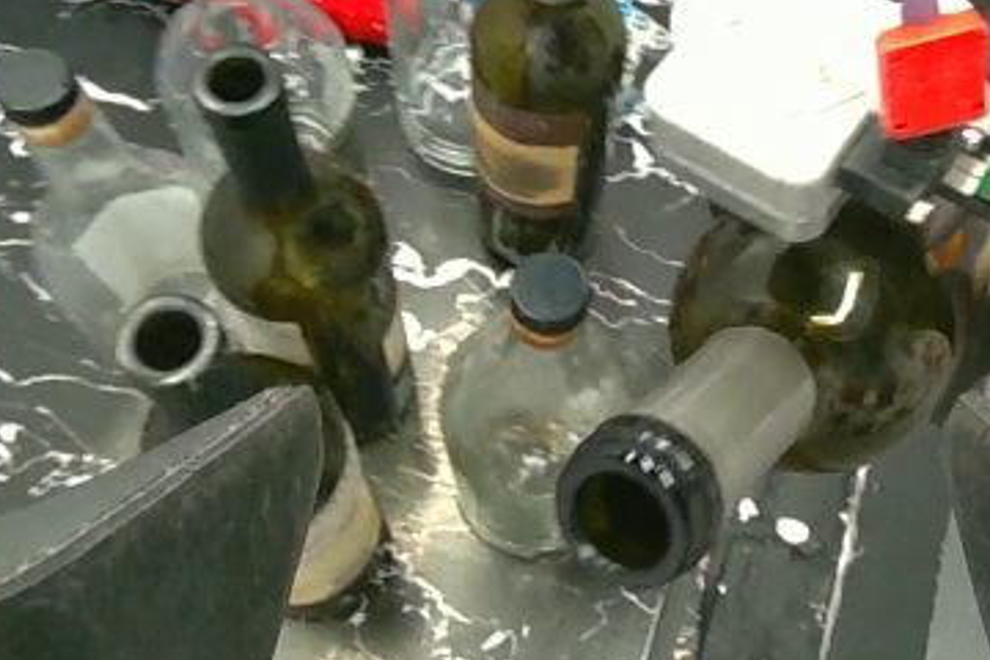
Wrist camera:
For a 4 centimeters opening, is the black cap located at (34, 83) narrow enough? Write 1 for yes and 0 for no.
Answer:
1
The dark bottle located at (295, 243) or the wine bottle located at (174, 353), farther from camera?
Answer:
The farther one is the dark bottle.
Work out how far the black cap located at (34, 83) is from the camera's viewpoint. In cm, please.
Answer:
Around 37.5 centimeters.
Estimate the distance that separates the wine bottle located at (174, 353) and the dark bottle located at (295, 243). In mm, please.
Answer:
About 106 millimeters, straight-line.
